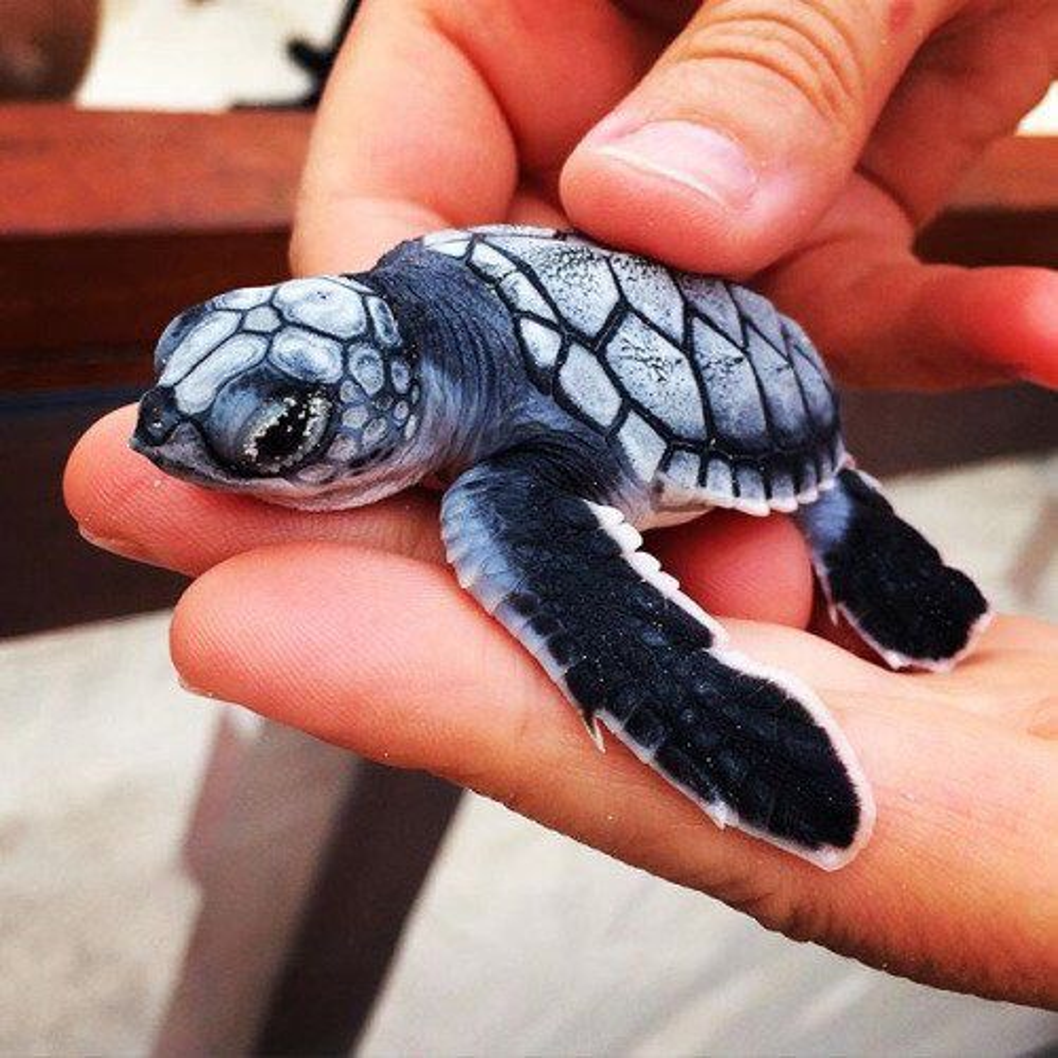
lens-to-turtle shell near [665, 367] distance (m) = 0.17
